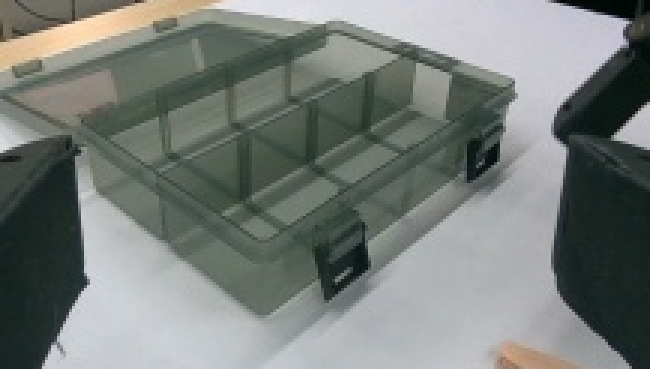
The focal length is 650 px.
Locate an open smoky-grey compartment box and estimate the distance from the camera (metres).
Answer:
(277, 157), 0.330 metres

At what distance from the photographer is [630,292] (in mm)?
91

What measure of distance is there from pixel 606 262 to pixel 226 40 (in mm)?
421

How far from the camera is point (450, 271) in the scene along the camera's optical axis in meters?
0.30

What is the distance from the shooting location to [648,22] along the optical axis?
233mm

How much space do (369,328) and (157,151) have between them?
0.16 meters

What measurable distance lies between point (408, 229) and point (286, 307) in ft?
0.26

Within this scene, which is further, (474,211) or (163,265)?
(474,211)

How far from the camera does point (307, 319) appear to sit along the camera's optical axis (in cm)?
26.6

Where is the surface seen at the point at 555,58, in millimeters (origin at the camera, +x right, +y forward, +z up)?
(175, 508, 97)

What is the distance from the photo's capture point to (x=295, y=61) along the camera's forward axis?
0.41 m

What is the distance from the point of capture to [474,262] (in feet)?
0.99

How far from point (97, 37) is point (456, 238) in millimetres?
364

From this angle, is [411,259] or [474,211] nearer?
[411,259]

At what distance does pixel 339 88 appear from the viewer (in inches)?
13.65

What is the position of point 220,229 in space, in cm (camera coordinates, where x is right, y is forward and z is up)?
(-4.0, 24.7, -1.7)

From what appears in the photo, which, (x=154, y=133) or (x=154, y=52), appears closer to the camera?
(x=154, y=133)

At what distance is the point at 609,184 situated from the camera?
9.3cm
